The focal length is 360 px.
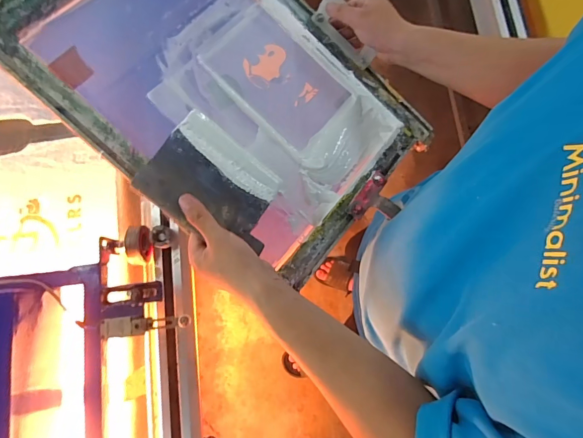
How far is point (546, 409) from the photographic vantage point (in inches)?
8.23

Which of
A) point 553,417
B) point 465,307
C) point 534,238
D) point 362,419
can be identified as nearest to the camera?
point 553,417

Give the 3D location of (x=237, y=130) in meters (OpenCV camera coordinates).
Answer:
(-0.083, -0.136, 0.552)

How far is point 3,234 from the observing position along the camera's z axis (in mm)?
677

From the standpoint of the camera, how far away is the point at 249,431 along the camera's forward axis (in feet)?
4.419

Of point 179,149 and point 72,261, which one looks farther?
point 72,261

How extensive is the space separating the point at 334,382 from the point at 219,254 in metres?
0.177

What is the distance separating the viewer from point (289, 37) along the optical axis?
0.599m

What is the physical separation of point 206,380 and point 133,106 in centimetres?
116.7

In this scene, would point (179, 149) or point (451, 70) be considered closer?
point (179, 149)

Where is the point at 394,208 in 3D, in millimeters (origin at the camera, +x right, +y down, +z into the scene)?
(155, -16, 550)

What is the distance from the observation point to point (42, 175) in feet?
2.312

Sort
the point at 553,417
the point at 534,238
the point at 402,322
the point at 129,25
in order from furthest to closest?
the point at 129,25
the point at 402,322
the point at 534,238
the point at 553,417

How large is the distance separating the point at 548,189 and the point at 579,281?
6.9 cm

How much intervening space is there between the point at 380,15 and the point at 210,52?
0.847ft

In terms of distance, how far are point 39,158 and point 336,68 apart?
1.979 ft

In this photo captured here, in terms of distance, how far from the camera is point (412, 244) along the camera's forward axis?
0.390m

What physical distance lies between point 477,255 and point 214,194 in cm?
28.9

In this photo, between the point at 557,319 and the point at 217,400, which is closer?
the point at 557,319

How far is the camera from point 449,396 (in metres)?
0.328

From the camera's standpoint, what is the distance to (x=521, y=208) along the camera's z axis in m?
0.258

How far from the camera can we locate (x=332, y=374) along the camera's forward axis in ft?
1.143

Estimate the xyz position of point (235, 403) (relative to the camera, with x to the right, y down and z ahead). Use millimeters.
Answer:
(-213, 695, 1359)
